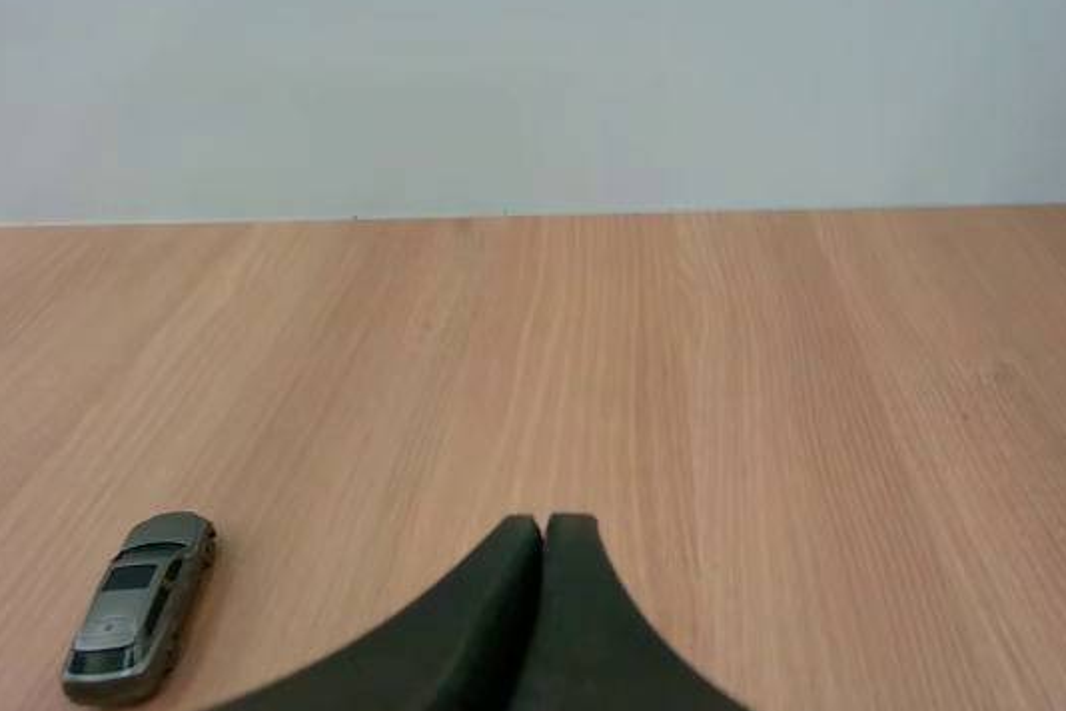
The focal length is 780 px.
Along whichever side is longest, how long is the small grey toy car @ (120, 658), in inches? -> My estimate is 2.6 in.
Judging by the image, how wide do you think the small grey toy car @ (120, 658) is, in inches? -> The small grey toy car @ (120, 658): about 1.0 in.
